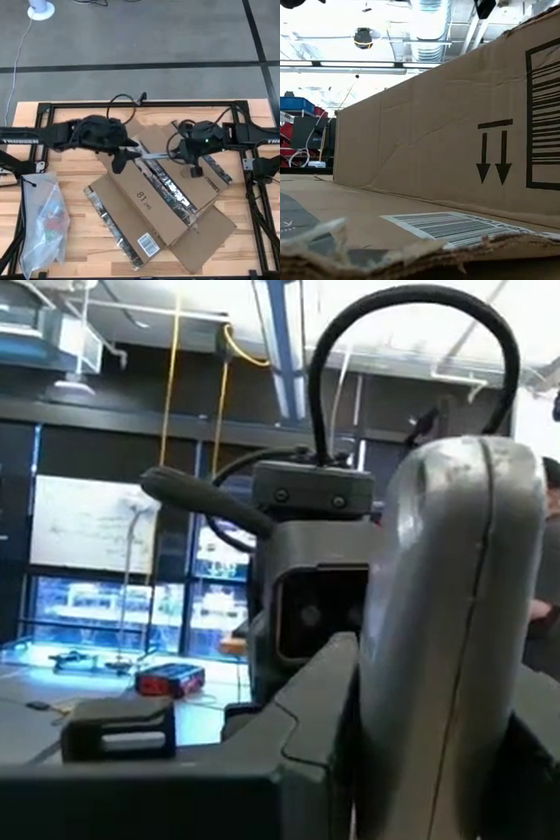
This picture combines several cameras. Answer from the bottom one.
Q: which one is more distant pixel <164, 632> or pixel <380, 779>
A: Pixel <164, 632>
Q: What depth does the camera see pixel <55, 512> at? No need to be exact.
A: 445 centimetres
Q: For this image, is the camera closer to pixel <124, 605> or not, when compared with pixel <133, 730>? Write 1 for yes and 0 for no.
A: 0
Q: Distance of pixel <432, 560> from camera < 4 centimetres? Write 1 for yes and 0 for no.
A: 0
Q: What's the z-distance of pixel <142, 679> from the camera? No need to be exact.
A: 406 centimetres
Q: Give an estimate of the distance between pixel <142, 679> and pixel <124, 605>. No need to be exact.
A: 64 centimetres
